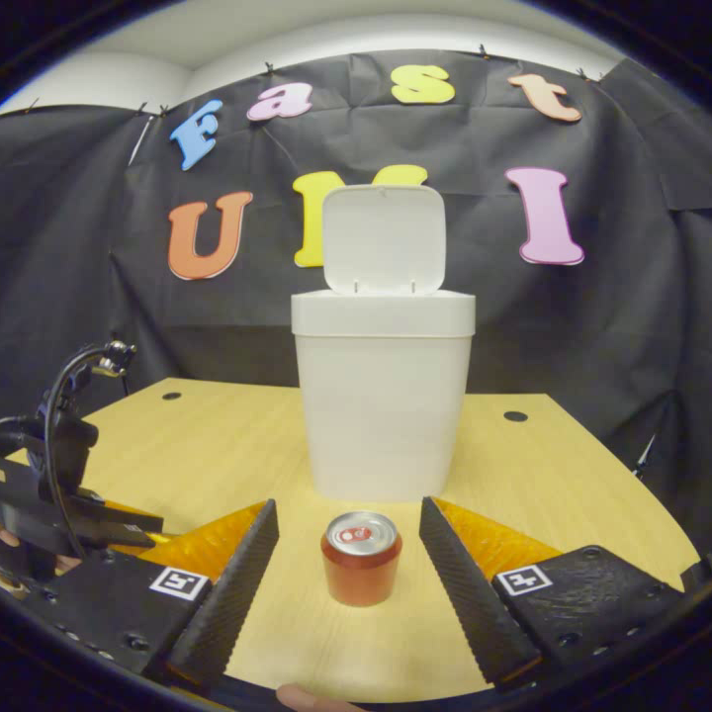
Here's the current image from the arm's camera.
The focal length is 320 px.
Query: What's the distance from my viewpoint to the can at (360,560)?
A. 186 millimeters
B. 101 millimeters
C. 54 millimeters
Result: A
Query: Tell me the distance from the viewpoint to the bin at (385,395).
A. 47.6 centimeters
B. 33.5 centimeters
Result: B
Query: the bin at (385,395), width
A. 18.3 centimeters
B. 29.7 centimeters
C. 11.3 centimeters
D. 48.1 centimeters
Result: A
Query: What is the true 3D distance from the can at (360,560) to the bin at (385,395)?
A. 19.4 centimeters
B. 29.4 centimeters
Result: A
